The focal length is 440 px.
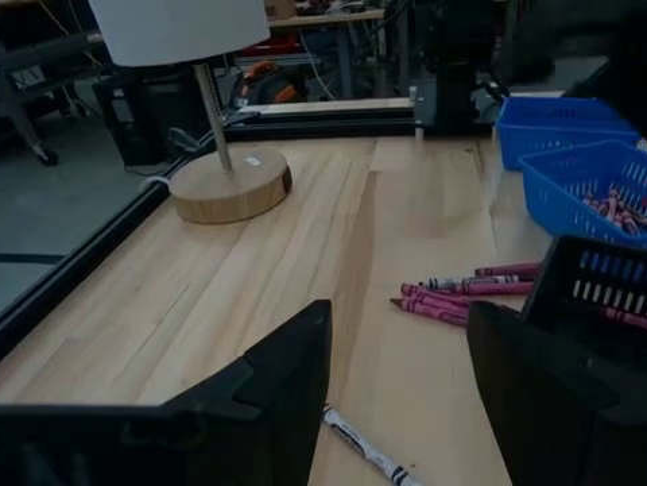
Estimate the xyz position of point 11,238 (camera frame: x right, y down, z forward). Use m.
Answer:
(-1.619, -0.024, 2.417)

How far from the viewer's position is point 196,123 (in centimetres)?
281.2

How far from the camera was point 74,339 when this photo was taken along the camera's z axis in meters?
0.367

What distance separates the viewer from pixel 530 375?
7.2cm

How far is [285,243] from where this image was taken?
17.36 inches

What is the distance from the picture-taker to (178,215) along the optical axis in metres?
0.520

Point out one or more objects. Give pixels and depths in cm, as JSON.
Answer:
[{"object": "lone grey crayon", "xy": [364, 446], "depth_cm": 24.7}]

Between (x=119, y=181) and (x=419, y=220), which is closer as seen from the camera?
(x=419, y=220)

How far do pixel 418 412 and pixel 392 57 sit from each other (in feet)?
11.435

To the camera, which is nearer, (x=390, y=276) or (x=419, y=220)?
(x=390, y=276)

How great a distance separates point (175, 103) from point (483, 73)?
8.339ft

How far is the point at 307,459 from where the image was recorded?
0.273 feet

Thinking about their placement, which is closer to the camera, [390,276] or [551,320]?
[551,320]

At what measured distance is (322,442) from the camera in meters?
0.257

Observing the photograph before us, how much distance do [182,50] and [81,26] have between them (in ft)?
11.967

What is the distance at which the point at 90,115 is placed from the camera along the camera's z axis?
4206 mm

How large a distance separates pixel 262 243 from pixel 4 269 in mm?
2216

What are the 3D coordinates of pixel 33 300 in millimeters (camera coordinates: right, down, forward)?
(-243, 48, 387)
